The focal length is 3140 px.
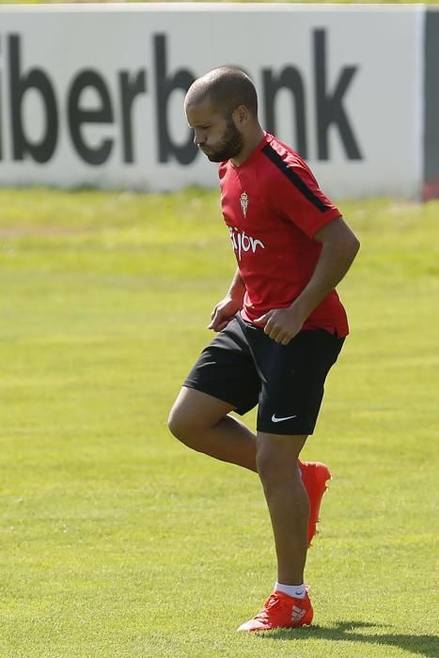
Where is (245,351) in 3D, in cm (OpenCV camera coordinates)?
(10, 9, 1232)

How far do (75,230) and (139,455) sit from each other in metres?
33.4

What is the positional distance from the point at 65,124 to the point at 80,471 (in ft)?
110

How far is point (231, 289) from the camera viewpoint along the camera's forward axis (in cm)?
1301

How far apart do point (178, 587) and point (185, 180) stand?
129 feet

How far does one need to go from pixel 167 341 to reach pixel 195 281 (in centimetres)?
1267

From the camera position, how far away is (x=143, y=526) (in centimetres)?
1531

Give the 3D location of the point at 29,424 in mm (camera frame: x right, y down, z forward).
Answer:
(-1302, 654, 21516)

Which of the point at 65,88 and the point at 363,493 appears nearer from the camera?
the point at 363,493

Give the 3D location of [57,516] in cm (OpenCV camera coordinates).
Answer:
(-81, 94, 1572)

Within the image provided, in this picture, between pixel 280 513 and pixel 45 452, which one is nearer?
pixel 280 513

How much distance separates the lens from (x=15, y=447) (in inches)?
776

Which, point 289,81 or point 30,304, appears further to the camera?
point 289,81

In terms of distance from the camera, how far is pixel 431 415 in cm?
2214

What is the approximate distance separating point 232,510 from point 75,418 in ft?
19.6

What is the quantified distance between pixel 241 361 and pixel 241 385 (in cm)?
10

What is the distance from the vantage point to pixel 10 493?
1683 centimetres

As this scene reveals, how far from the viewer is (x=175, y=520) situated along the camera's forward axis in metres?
15.6

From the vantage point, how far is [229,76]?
11.6m

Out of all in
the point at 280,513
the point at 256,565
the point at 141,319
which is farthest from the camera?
the point at 141,319

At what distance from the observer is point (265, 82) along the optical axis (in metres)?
50.5

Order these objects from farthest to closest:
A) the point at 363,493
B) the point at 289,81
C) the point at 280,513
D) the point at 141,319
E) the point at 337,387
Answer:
1. the point at 289,81
2. the point at 141,319
3. the point at 337,387
4. the point at 363,493
5. the point at 280,513

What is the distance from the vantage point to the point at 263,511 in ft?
52.6
